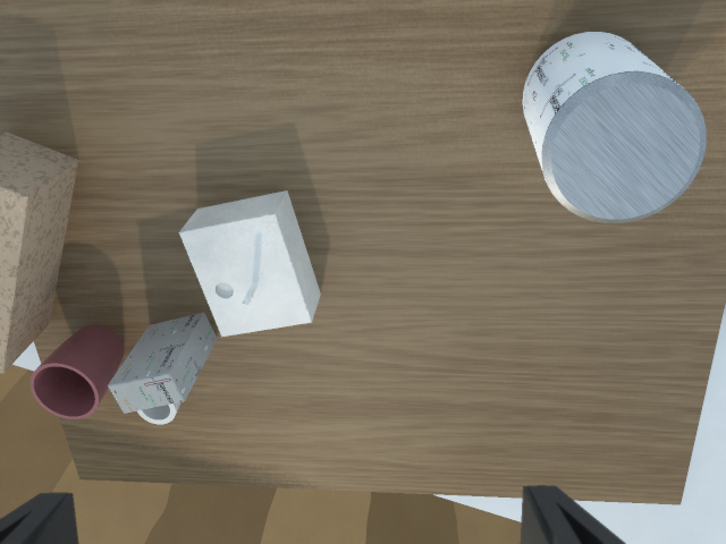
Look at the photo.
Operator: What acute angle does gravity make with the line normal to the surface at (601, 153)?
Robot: 0°
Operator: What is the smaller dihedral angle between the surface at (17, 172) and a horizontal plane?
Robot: 90°
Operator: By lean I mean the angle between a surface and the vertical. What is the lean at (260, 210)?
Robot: 0°
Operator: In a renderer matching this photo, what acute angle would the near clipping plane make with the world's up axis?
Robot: 61°
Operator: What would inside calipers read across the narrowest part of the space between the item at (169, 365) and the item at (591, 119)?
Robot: 26.9 cm
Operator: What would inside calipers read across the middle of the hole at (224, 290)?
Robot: 1.3 cm
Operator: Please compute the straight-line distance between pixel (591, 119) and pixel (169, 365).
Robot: 30.8 cm
